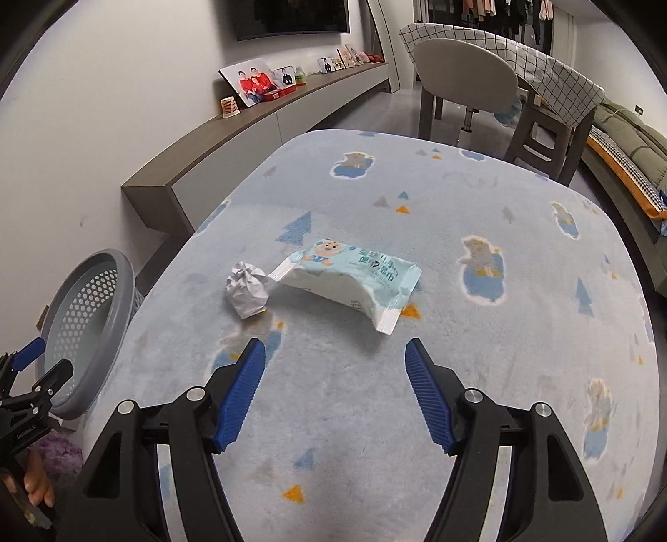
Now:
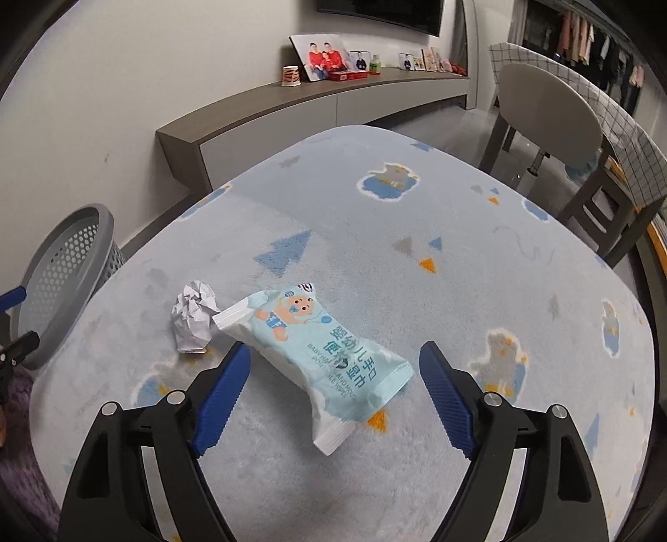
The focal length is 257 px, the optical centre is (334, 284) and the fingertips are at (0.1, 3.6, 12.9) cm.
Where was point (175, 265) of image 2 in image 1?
[209, 265]
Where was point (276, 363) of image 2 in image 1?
[326, 291]
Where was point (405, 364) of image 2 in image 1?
[414, 266]
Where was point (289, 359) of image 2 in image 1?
[340, 272]
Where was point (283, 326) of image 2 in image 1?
[326, 258]
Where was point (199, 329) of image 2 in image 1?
[257, 291]
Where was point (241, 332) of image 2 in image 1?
[296, 275]
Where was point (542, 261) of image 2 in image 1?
[488, 186]
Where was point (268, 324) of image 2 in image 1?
[315, 260]
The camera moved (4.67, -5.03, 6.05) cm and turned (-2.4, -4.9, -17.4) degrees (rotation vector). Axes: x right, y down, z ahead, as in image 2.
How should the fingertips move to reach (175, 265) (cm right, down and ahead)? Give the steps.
Match in image 1: (209, 265)
Lens distortion: too large to triangulate
Depth ≈ 20.6 cm
Right of the camera ≈ -14.9 cm
Down from the camera ≈ -1.8 cm
From the fingertips = (right, down, depth) - fingertips = (-14.9, -1.8, 20.6) - (0.1, 3.6, 12.9) = (-15.0, -5.4, 7.7) cm
Is that point where the fingertips would close? no
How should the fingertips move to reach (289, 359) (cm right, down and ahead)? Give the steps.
Match in image 1: (340, 272)
Lens distortion: small
With the camera's turn undone = (340, 272) rotated by (2.4, 4.9, 17.4) degrees = (367, 267)
Shift in y = 267 - 359 = -92 px
Pixels from centre = 267 - 284 = -17 px
Depth = (focal length * move down - pixels from centre * move ahead) / shift = (257 * (-5.03) - (-17) * 6.05) / (-92) = (-1292.71 - (-102.85)) / (-92) = -1189.86 / (-92) = 12.9 cm
Right of the camera ≈ -2.4 cm
Down from the camera ≈ 3.9 cm
From the fingertips = (right, down, depth) - fingertips = (-2.4, 3.9, 12.9) - (0.1, 3.6, 12.9) = (-2.5, 0.3, 0.0) cm
Is that point where the fingertips would close? maybe
